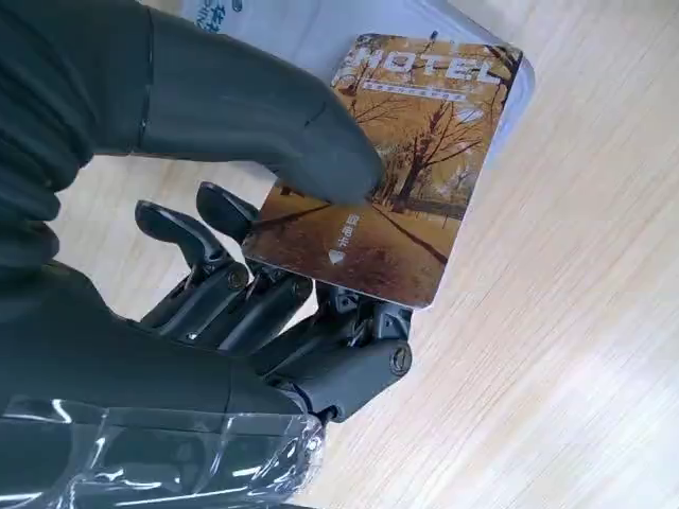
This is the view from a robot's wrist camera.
camera-to-spot at pixel column 646, row 170 distance: 23 centimeters
the spot at pixel column 350, row 300 vs the spot at pixel column 631, row 163 farther: the spot at pixel column 631, row 163
the spot at pixel column 504, row 189 depth from viewpoint: 22 centimeters
more distant: the spot at pixel column 397, row 469 or the spot at pixel column 659, row 33: the spot at pixel column 397, row 469
the spot at pixel column 653, row 404 camera range: 33 centimeters
distance from the spot at pixel column 646, row 170 to the spot at pixel column 350, row 300: 20 centimeters
